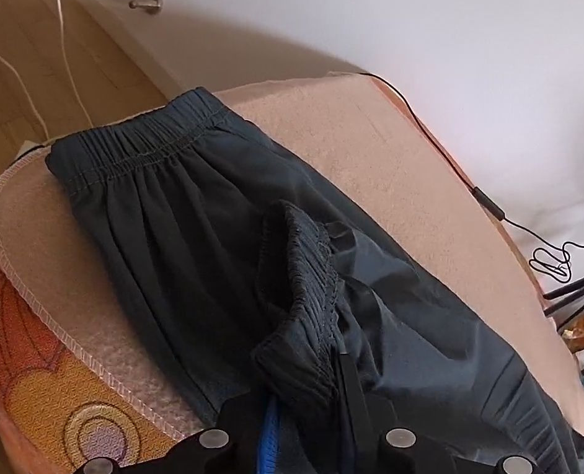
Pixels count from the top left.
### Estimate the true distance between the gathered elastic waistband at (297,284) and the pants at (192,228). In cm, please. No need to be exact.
5cm

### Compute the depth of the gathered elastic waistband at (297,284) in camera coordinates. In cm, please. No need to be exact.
12cm or so.

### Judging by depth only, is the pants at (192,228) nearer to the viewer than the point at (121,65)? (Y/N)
Y.

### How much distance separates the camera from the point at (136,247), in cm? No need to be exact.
The point at (136,247) sits about 13cm away.

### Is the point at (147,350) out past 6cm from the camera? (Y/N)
Y.

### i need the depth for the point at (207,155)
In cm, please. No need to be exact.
I'd say 17cm.

